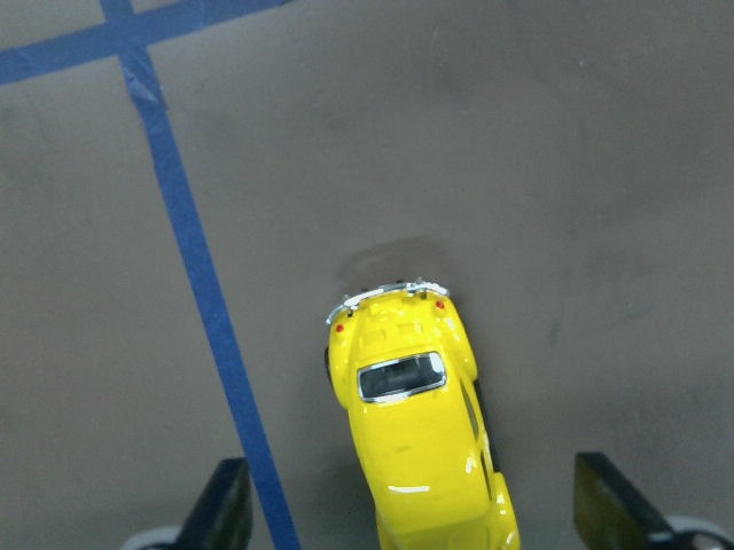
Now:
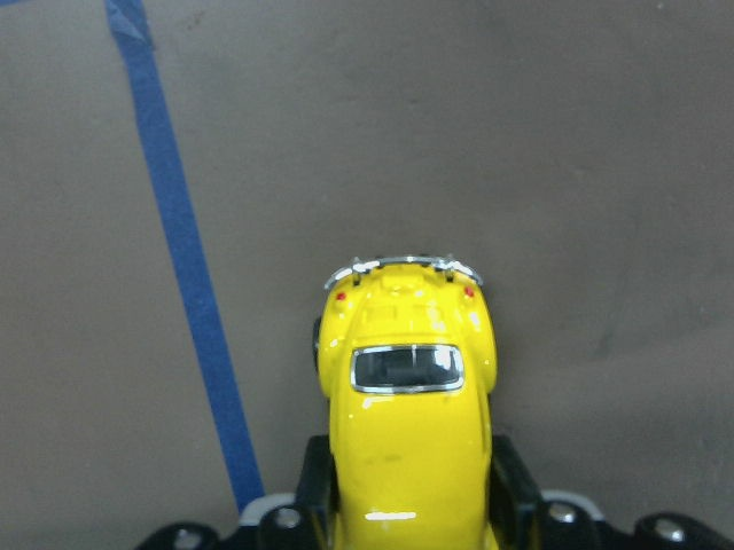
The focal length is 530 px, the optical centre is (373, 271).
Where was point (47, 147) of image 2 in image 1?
[80, 193]
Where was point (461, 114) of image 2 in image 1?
[425, 154]
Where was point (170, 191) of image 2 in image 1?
[186, 226]
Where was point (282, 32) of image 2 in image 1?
[274, 92]
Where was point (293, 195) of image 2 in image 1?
[289, 225]
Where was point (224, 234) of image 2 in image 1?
[233, 259]
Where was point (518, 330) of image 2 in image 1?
[481, 328]
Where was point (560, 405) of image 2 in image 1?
[518, 388]
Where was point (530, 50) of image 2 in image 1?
[479, 100]
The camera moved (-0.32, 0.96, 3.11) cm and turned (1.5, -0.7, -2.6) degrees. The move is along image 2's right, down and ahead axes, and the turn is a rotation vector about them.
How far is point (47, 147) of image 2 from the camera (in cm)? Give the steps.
Same point in image 1: (80, 193)
Lens distortion: small
With the camera's turn undone = (80, 193) rotated by (-1.5, 0.7, 2.6) degrees = (93, 195)
Disparity in y = 195 - 147 = 48 px
Pixels from centre = 195 - 271 = -76 px
Depth = (focal length × move down - pixels from centre × move ahead) / disparity = (530 × 0.96 - (-76) × 3.11) / 48 = (508.8 - (-236.36)) / 48 = 745.16 / 48 = 15.5 cm
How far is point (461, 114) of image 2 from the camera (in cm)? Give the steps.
Same point in image 1: (425, 154)
Lens distortion: small
With the camera's turn undone = (425, 154) rotated by (-1.5, 0.7, 2.6) degrees = (436, 171)
Disparity in y = 171 - 114 = 57 px
Pixels from centre = 171 - 271 = -100 px
Depth = (focal length × move down - pixels from centre × move ahead) / disparity = (530 × 0.96 - (-100) × 3.11) / 57 = (508.8 - (-311)) / 57 = 819.8 / 57 = 14.4 cm
